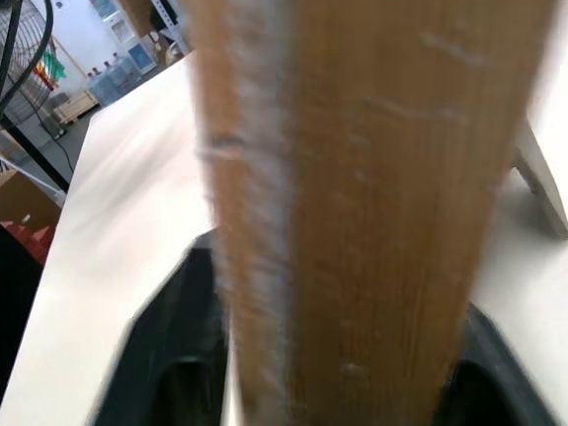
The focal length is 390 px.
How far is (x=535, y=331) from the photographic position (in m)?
0.115

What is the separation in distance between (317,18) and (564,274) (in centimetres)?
12.4

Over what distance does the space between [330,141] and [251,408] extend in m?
0.045

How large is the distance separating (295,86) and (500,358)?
0.167 ft

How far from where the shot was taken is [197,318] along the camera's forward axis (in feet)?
0.206

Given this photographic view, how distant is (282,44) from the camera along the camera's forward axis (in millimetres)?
43

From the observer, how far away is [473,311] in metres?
0.066

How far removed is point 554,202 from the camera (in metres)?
0.128

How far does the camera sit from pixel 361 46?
4.2cm

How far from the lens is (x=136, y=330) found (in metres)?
0.064

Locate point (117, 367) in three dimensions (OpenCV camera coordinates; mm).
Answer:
(-26, 24, 60)

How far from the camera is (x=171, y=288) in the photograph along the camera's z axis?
0.069 metres

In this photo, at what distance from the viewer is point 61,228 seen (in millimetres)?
379

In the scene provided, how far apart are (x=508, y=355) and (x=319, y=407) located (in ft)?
0.100

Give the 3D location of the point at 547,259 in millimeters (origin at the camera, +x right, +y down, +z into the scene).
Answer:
(86, 15, 129)

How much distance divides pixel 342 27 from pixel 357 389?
48 millimetres

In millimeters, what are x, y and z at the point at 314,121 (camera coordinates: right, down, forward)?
(4, -11, 45)
